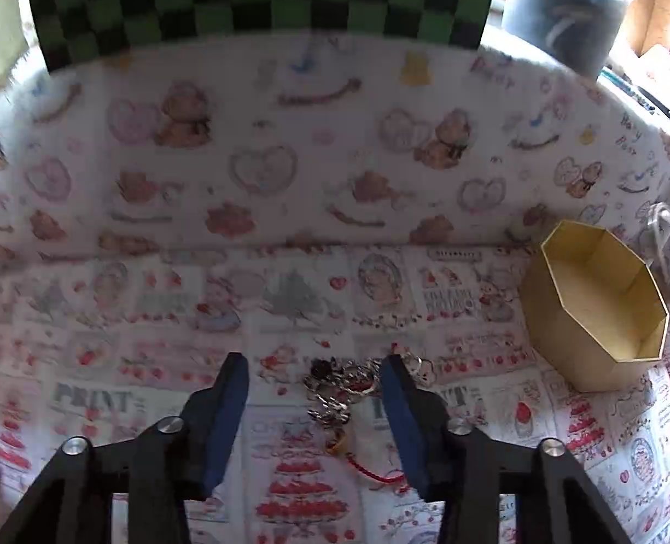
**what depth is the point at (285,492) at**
About 5.0 inches from the camera.

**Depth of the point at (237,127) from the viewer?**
It's roughly 5.6 inches from the lens.

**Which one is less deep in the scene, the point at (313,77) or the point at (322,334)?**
That's the point at (313,77).

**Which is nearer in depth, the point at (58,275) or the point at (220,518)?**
Pretty sure it's the point at (220,518).

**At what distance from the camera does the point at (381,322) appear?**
About 7.5 inches from the camera.

